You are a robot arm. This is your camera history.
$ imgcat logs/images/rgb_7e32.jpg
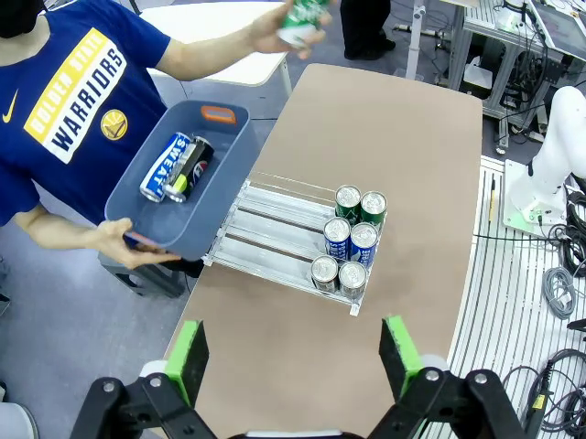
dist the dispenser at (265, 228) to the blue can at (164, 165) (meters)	0.28
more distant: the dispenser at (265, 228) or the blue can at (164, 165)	dispenser
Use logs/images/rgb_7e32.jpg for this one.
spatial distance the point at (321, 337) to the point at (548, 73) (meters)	1.80
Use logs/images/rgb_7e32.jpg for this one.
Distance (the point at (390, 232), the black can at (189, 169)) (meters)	0.47
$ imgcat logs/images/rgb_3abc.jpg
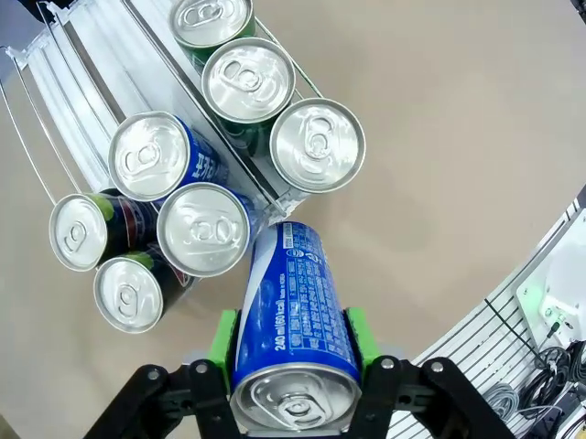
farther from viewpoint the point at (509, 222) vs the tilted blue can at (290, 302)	point at (509, 222)
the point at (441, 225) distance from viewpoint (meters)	0.33
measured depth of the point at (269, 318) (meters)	0.12
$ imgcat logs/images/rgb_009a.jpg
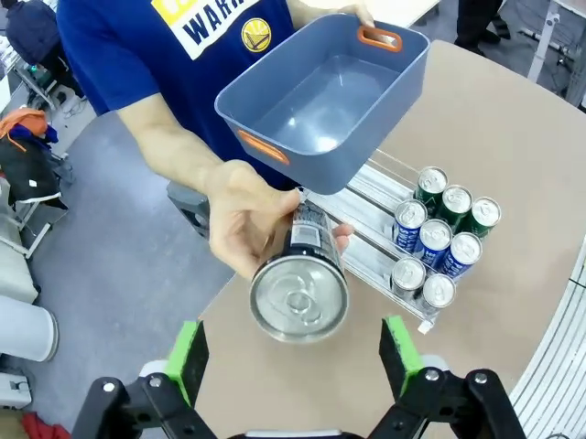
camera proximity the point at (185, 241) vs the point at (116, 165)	point at (185, 241)
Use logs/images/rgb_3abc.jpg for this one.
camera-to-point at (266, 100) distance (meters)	0.17
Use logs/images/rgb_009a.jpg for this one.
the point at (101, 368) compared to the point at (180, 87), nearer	point at (180, 87)
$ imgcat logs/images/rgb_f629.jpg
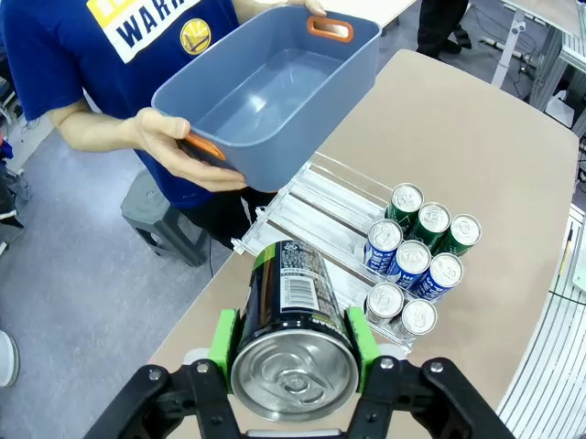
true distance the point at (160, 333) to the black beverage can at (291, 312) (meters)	1.61
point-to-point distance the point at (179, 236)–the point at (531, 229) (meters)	1.31
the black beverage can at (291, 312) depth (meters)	0.12
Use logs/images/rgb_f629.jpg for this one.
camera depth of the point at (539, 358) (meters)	0.58
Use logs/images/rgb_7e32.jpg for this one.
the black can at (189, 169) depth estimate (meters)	0.62
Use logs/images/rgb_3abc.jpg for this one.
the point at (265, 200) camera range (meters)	0.31
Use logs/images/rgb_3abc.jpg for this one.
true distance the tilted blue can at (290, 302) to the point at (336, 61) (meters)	0.27
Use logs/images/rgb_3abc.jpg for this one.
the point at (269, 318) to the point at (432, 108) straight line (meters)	0.30
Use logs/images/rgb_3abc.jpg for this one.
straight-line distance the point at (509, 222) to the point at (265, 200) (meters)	0.28
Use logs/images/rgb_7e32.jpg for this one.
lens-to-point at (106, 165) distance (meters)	0.62
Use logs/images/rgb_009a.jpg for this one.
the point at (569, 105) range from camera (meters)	0.65
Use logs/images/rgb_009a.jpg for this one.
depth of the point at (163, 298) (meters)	1.70
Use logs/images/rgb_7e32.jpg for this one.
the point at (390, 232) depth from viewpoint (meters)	0.75
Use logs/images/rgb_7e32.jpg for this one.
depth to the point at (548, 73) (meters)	1.28
